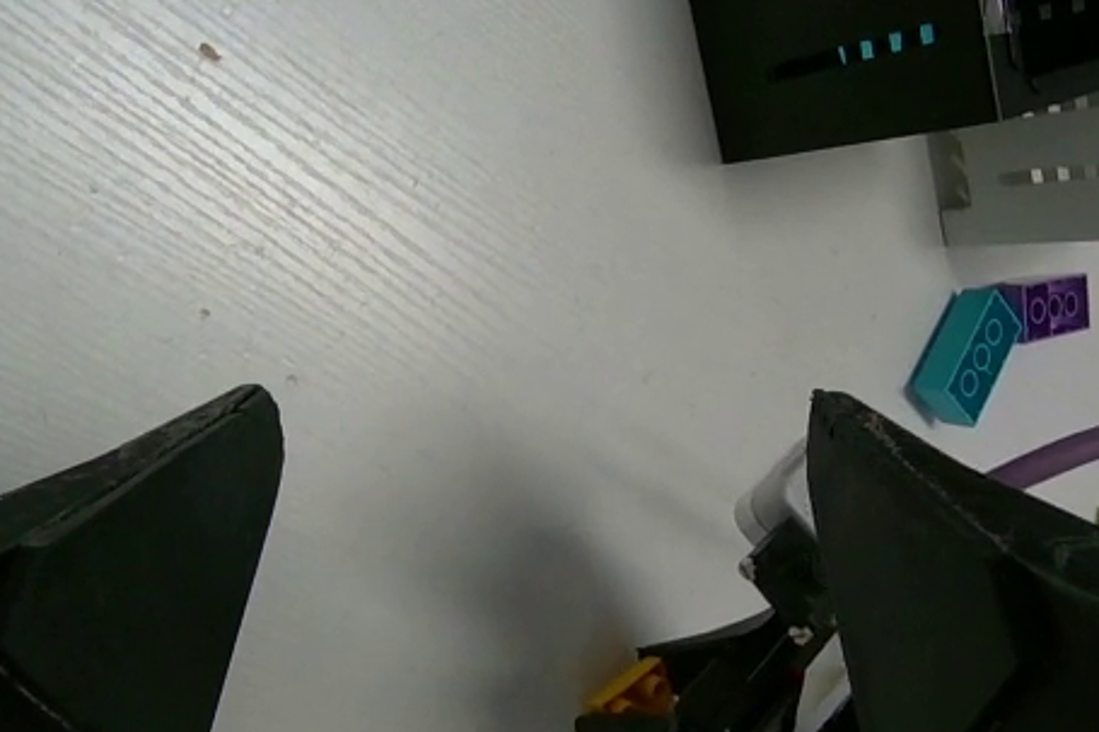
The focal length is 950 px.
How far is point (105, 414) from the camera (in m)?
0.275
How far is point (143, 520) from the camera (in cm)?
10.3
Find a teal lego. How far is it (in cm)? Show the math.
Pixel: (960, 368)
Edges: (935, 417), (998, 292)
Span in the image = √((998 - 935)² + (417 - 292)²) = 140 px
Real span ≈ 7.3 cm
Depth = focal length · real span / span in the image = 950 · 7.3 / 140 = 49.5 cm
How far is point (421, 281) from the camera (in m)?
0.329
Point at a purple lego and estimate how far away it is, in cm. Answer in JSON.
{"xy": [1051, 305], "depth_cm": 51.0}
